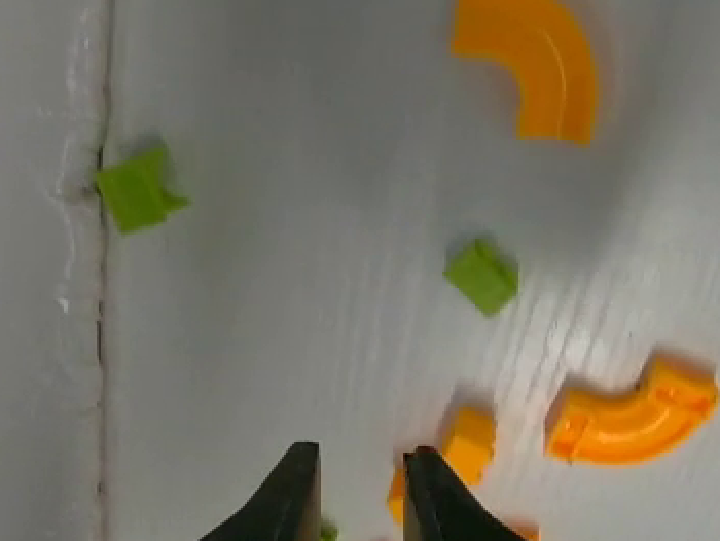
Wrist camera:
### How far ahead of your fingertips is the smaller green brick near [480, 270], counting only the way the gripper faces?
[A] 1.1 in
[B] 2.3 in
[B] 2.3 in

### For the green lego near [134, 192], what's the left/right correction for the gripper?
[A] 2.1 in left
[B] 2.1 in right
[A] 2.1 in left

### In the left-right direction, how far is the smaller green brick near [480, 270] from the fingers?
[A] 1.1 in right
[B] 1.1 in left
[A] 1.1 in right

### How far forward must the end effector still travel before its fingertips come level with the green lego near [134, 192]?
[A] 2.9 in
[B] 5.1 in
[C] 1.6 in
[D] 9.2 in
[A] 2.9 in

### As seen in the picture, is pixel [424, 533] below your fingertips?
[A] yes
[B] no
[A] yes

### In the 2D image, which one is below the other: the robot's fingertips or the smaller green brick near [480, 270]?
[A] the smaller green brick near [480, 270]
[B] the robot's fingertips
[B] the robot's fingertips

